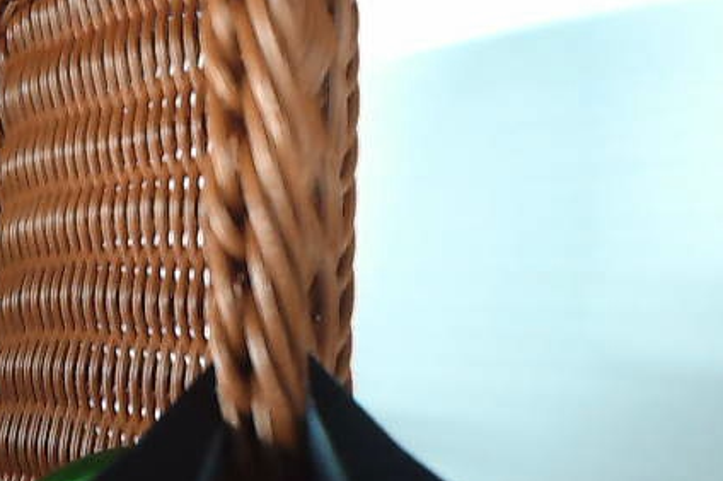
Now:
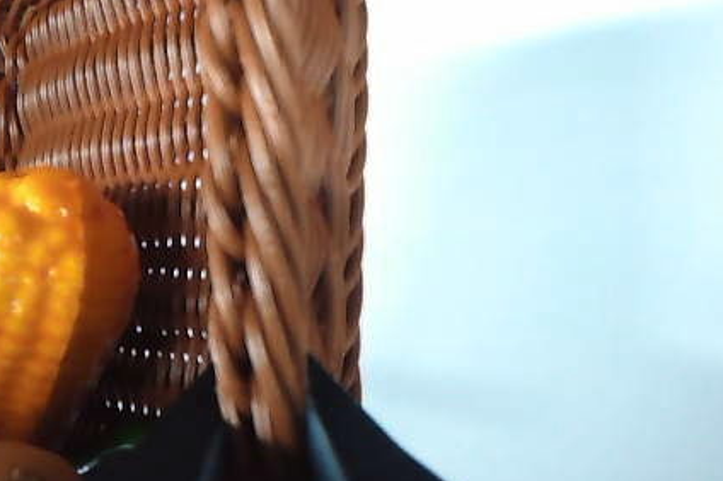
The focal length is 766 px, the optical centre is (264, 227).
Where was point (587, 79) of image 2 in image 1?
[425, 140]
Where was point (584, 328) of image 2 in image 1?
[424, 370]
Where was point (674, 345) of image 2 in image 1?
[499, 382]
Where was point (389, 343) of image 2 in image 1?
hidden
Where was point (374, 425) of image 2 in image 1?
on the gripper
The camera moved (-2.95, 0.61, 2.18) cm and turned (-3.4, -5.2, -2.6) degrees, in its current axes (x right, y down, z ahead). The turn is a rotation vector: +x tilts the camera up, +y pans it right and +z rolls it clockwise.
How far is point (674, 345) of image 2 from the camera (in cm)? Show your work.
Match in image 1: (499, 382)
Lens distortion: small
With the camera's turn undone = (499, 382) rotated by (3.4, 5.2, 2.6) degrees = (568, 352)
Shift in x = 568 - 674 = -106 px
Pixels from centre = 568 - 264 = 304 px
Depth = (focal length * move right - pixels from centre * move ahead) / shift = (766 * (-2.95) - 304 * 2.18) / (-106) = (-2259.7 - 662.72) / (-106) = -2922.42 / (-106) = 27.6 cm
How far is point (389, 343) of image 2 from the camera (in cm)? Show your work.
Match in image 1: hidden, so can't triangulate
Estimated depth: about 35.7 cm
